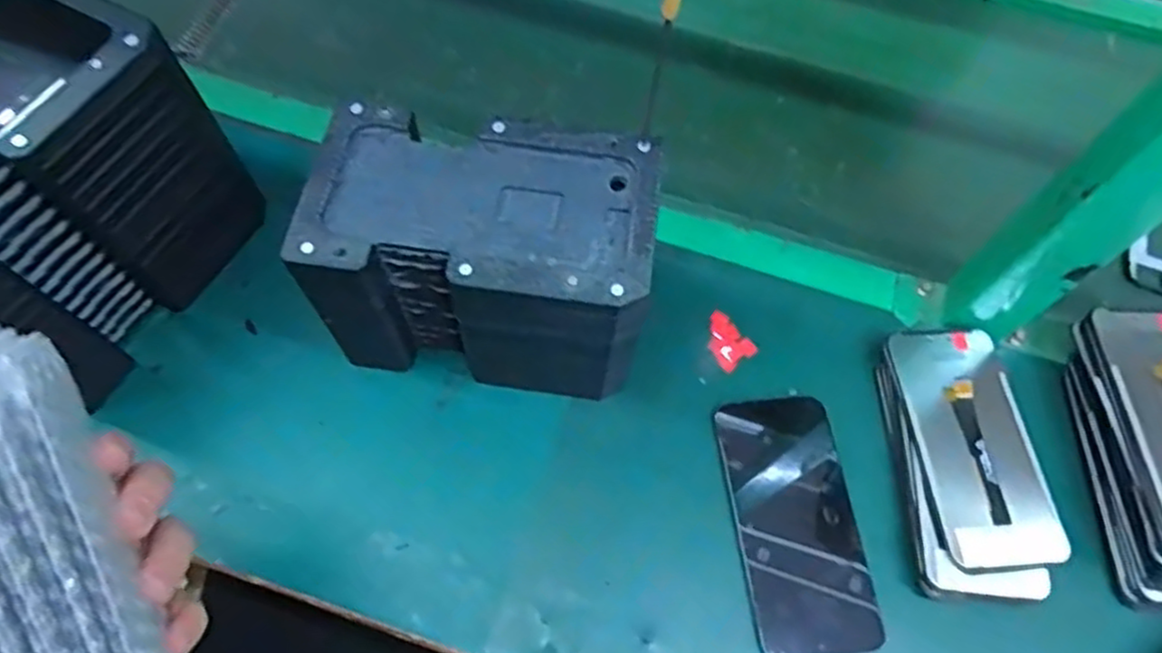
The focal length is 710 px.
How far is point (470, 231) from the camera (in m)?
0.388
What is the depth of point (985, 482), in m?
0.447
